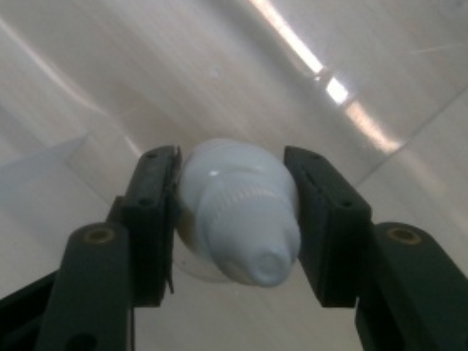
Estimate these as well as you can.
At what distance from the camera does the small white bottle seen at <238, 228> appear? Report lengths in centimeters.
Estimated at 7.2 cm.

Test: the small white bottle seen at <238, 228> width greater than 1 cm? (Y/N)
Y.

